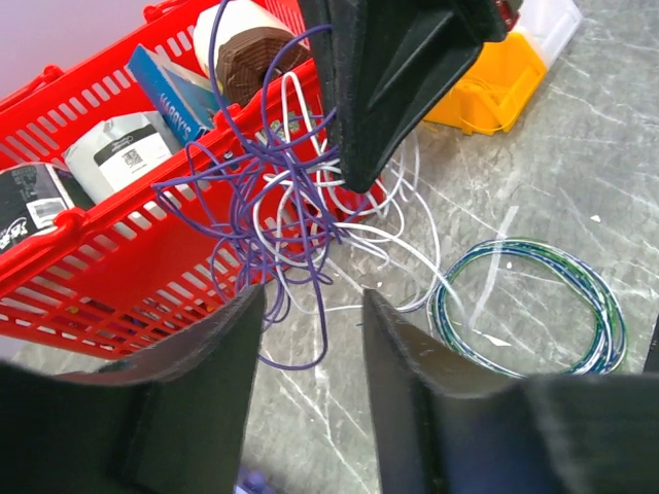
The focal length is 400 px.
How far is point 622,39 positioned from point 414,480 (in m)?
0.72

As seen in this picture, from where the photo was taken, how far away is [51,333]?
38.6 cm

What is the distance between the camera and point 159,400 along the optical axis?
0.06m

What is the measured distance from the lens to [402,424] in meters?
0.08

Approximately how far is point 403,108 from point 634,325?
1.122 ft

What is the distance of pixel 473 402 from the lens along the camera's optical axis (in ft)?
0.14

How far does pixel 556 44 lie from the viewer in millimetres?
550

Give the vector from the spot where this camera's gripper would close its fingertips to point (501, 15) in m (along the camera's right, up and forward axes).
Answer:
(0.072, 0.106, 0.001)

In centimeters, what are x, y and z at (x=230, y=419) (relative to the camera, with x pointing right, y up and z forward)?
(-2.6, -4.5, 10.7)

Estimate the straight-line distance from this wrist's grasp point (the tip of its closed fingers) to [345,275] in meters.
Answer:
0.34

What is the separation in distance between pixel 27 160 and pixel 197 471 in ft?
1.99

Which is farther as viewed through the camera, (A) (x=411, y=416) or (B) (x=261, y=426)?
(B) (x=261, y=426)

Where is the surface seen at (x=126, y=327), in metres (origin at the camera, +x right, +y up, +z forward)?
(-0.220, -0.085, 0.436)

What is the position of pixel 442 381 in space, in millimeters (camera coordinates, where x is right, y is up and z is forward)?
(20, -23, 69)

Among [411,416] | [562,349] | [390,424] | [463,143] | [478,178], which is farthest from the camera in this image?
[463,143]

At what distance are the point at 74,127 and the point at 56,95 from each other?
1.72 inches

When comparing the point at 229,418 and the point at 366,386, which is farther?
the point at 366,386

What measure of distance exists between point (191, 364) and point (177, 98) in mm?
387

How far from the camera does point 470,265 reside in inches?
17.65

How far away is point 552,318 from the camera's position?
15.37 inches

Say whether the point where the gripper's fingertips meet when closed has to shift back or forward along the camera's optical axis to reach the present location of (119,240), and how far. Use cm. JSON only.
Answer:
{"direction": "forward", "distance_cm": 19.7}

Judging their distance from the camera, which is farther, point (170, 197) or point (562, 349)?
point (562, 349)

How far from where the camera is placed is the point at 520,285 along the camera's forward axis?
1.371 feet

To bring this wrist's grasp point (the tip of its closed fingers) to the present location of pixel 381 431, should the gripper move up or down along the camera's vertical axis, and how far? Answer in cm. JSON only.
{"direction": "down", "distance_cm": 3.1}

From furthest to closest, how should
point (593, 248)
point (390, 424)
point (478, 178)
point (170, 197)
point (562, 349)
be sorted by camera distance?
1. point (478, 178)
2. point (593, 248)
3. point (562, 349)
4. point (170, 197)
5. point (390, 424)

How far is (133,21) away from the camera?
0.60m

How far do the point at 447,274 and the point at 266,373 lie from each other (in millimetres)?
230
